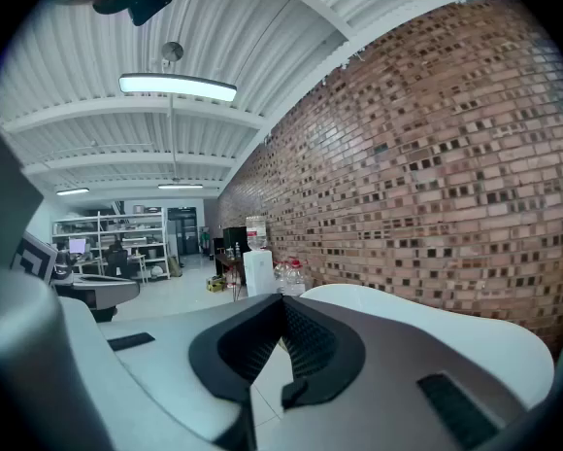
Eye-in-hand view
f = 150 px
Behind the spot at pixel (380,169), at a greater camera distance, sits the spot at pixel (270,98), by 0.88 metres.
Relative to the camera, the spot at pixel (229,148) sits at a depth of 2.86 metres.
The spot at pixel (214,127) lies at roughly 2.11 metres from the camera.
The actual distance between the spot at pixel (270,98) and the spot at pixel (214,127) is close to 1.11 metres.
The range from the camera to the spot at pixel (350,218) is 1.01 metres.
As for the spot at pixel (281,244) and the spot at pixel (323,293), the farther away is the spot at pixel (281,244).
